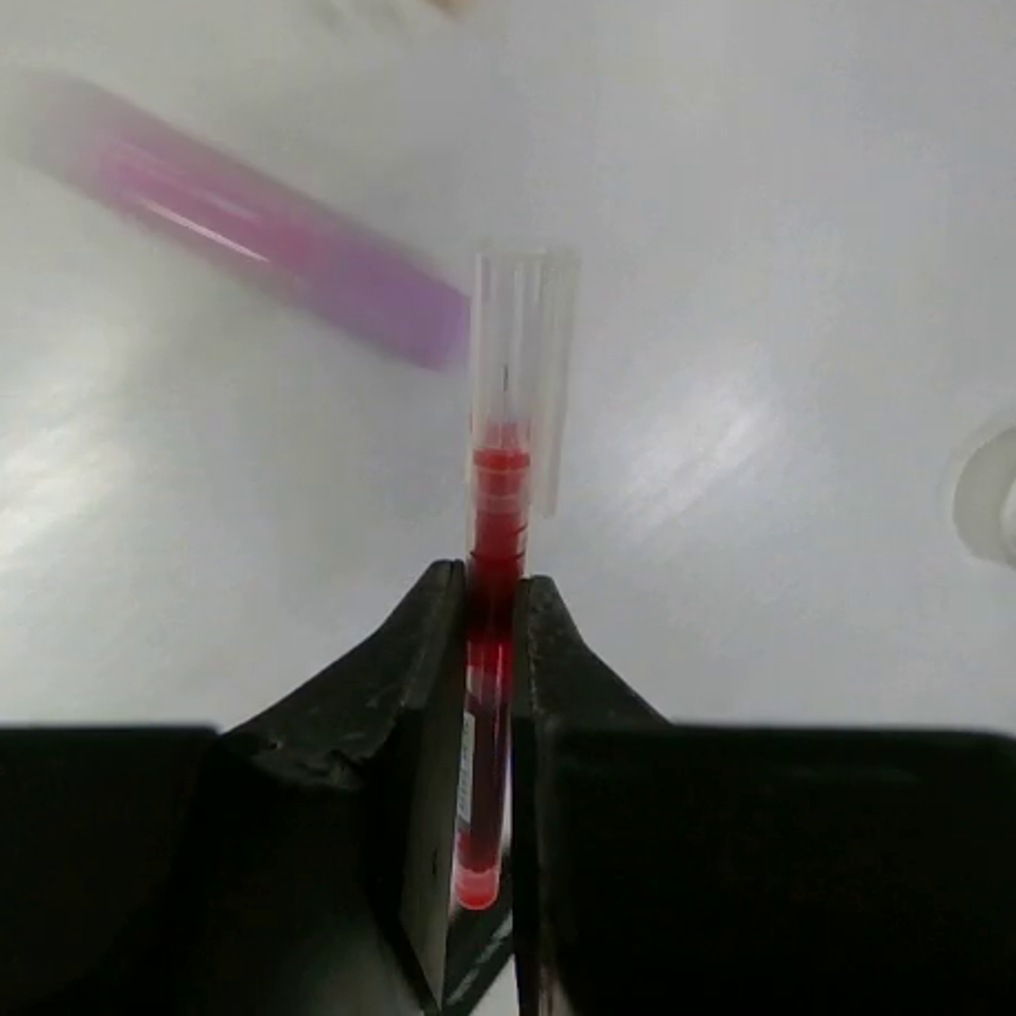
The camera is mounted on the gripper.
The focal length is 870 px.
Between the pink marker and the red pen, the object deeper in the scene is the red pen.
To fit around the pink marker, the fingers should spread 2.3 cm.
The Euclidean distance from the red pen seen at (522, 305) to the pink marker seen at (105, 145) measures 11.2 cm.
